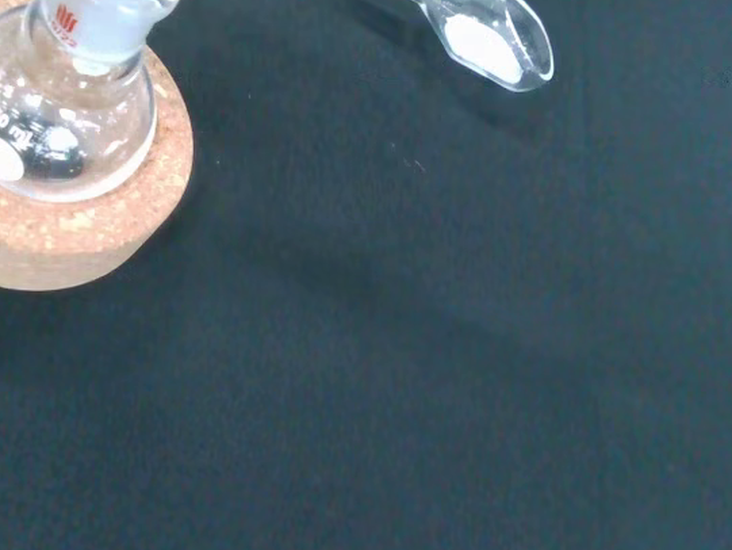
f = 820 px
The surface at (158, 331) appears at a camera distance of 0.245 metres.
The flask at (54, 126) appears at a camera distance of 0.201 metres.
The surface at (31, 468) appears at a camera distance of 0.214 metres.
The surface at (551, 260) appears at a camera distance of 0.355 metres.
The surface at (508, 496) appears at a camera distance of 0.299 metres.
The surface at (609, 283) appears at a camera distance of 0.371 metres.
